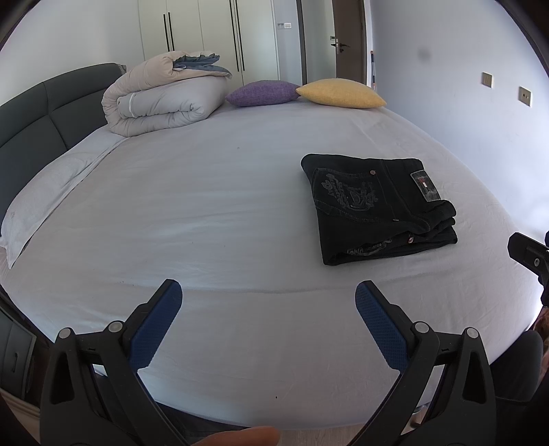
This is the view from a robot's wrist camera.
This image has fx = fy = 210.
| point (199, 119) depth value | 102.4 centimeters |
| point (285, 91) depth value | 116.8 centimeters |
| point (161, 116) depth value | 99.9 centimeters |
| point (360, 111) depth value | 99.5 centimeters |
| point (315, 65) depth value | 275.9 centimeters |
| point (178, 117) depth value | 99.1 centimeters |
